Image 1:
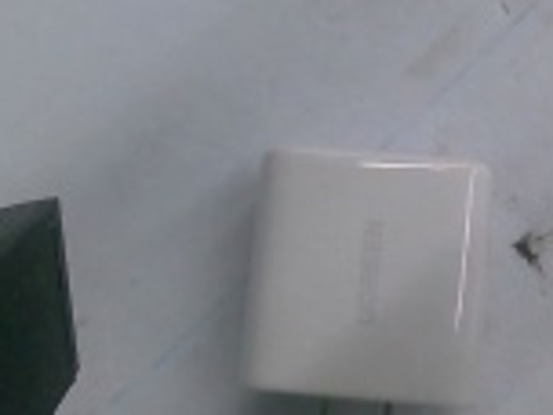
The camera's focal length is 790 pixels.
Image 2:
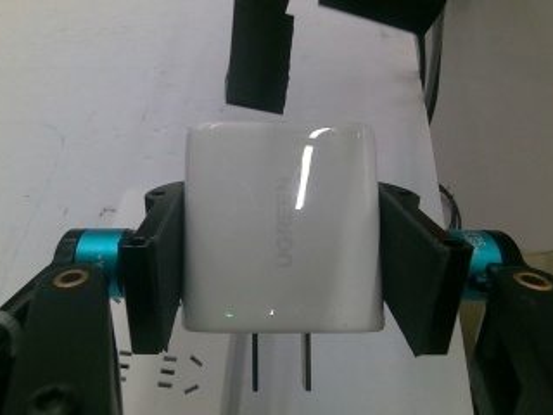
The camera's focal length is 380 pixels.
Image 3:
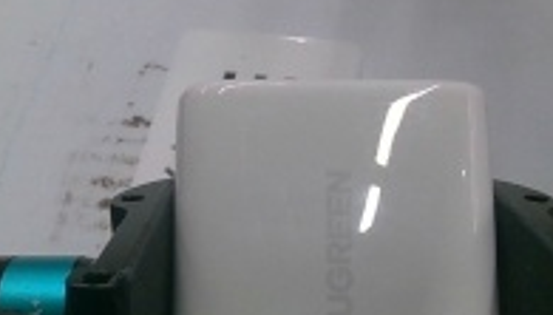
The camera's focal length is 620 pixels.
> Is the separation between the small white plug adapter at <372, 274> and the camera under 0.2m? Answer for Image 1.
yes
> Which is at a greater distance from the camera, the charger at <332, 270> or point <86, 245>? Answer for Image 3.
point <86, 245>
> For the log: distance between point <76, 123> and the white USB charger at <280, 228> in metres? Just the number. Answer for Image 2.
0.303
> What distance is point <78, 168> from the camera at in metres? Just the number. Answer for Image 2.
0.290
